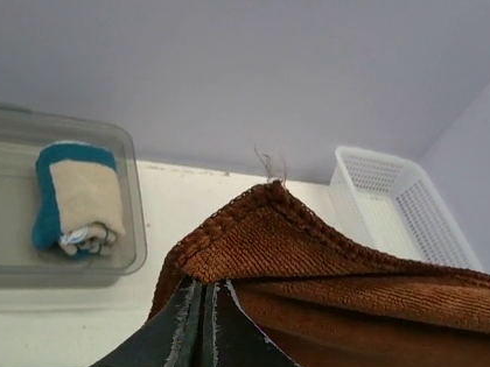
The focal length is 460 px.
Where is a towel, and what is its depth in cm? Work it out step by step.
Position in the image: (79, 217)
Opposite edges: (40, 197), (121, 201)
Span in pixels = sqrt((121 - 40)^2 + (201 - 197)^2) = 81 px
Actual span ≈ 11.8 cm
Depth = focal length * actual span / span in pixels = 460 * 11.8 / 81 = 67.0 cm
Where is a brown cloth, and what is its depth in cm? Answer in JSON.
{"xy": [305, 287], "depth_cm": 16.6}
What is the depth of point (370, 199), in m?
1.100
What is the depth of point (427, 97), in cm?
95.3
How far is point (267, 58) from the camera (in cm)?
78.6
